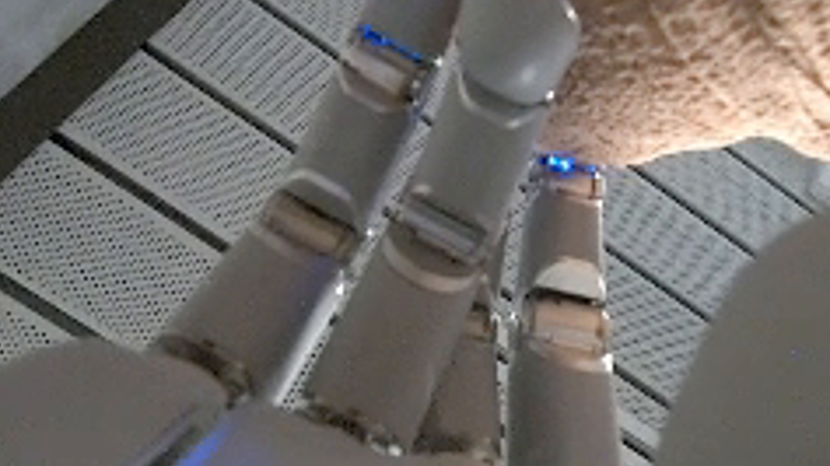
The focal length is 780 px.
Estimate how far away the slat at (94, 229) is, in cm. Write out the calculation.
Actual size ≈ 16.6 cm
Opposite edges: (49, 299), (120, 191)
Apparent size = √((120 − 49)² + (299 − 191)²) = 129 px
Distance from the camera = focal length × actual size ÷ apparent size = 780 × 16.6 ÷ 129 = 100.4 cm
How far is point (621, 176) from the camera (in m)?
1.50
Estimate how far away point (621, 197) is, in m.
1.48
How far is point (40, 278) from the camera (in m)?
1.01
